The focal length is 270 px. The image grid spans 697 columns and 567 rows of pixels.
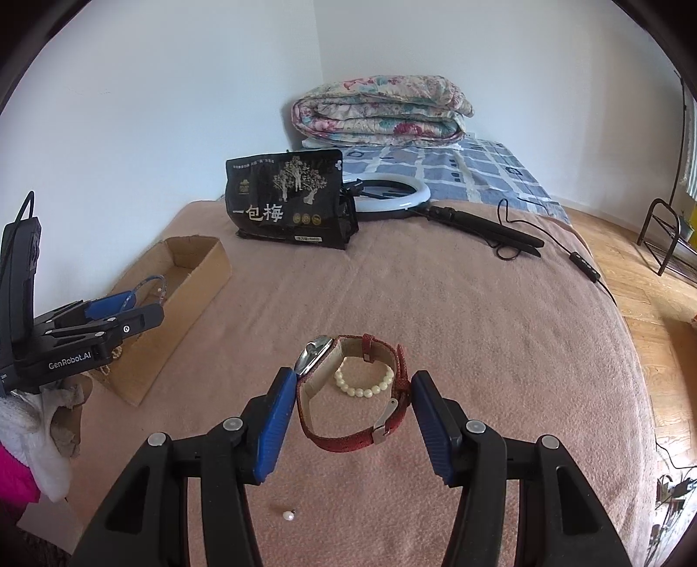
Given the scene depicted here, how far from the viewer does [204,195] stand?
0.69 m

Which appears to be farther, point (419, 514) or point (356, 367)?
point (356, 367)

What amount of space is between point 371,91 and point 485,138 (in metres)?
0.78

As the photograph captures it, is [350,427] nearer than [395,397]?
No

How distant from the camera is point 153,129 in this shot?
1.426ft

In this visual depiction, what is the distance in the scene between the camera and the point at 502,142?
113.6cm

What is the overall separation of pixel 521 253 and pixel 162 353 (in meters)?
0.54

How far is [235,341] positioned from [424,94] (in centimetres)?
102.7

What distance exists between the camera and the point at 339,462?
0.631ft

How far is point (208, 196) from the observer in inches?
27.79

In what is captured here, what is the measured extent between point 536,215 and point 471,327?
0.38 meters

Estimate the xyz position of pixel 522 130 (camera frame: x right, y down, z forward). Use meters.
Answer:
(0.963, -0.964, 1.035)

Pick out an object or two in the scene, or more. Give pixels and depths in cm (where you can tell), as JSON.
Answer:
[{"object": "loose pearl", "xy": [289, 516], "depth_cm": 15.7}, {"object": "folded quilt", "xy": [379, 111], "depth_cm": 87.7}, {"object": "cream bead bracelet", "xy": [361, 391]}, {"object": "ring light", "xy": [392, 196]}, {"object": "red-strapped watch", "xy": [349, 441], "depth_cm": 10.9}]

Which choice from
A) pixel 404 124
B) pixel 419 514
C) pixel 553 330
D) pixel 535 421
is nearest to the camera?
pixel 419 514

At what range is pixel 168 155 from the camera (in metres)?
0.52

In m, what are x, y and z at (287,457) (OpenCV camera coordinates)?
(-0.053, 0.131, 0.197)

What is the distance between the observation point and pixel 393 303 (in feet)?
1.03

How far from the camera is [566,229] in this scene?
1.372ft
